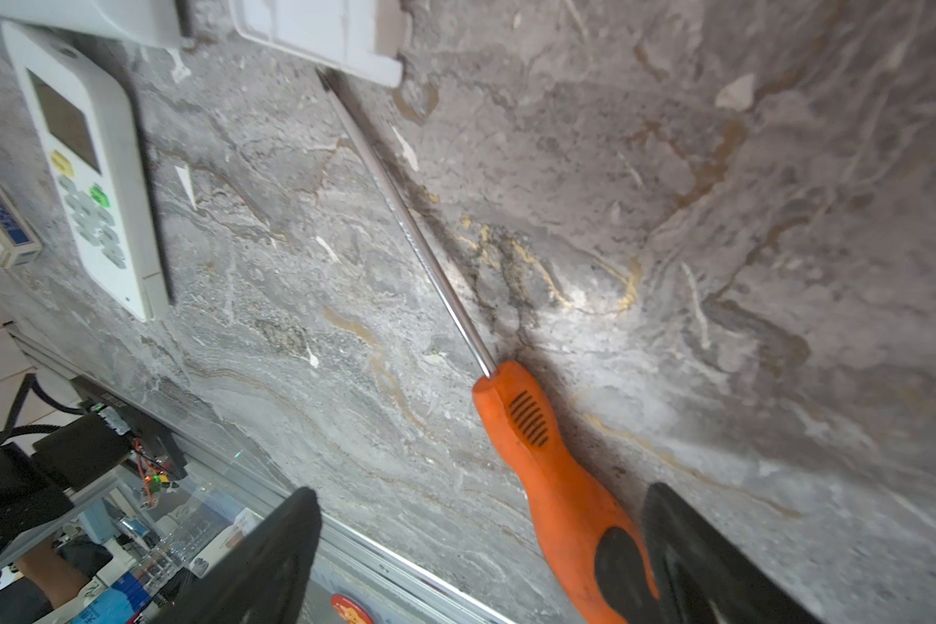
- If you were aiming the camera, would you swing it left or right to put the loose white cover seen at 326,24 dead centre?
A: right
B: left
- B: left
- If the loose white cover seen at 326,24 were pushed to the left in the image, would it end up nearer the photo's centre?
A: no
B: yes
- A: no
